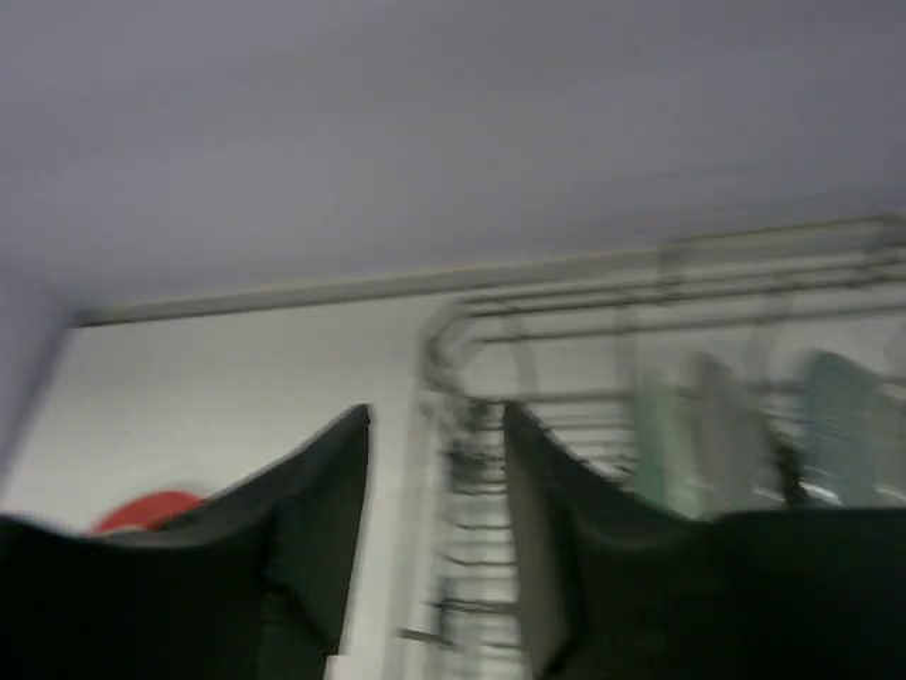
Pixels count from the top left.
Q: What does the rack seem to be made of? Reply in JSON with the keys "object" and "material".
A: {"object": "rack", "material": "metal wire"}
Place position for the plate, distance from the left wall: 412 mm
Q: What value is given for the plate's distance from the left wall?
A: 412 mm
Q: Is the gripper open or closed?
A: The gripper is open.
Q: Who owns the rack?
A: Can't tell from the photo.
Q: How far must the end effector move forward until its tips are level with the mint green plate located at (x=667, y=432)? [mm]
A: 170 millimetres
